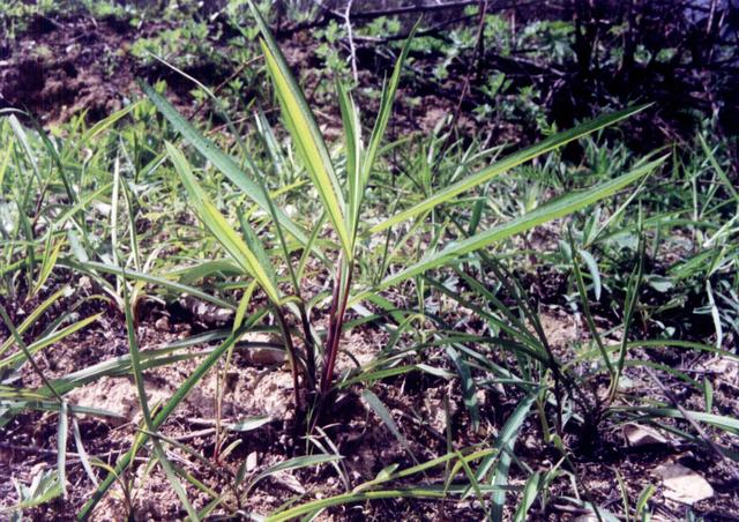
Q: how long the small rock @ (x=684, y=484) is?
A: 4.0 cm B: 13.0 cm C: 2.3 cm D: 7.3 cm
A: A
Q: In the real world, how wide is the small rock @ (x=684, y=484)?
A: 2.3 cm.
Q: Between the small rock @ (x=684, y=484) and the green leaf @ (x=519, y=225), what's closest to the camera?
A: the green leaf B: the small rock
A: A
Q: Give me the direct distance from the green leaf @ (x=519, y=225) to the small rock @ (x=684, y=484).
A: 8.3 cm B: 13.6 cm C: 5.1 cm D: 22.2 cm
A: D
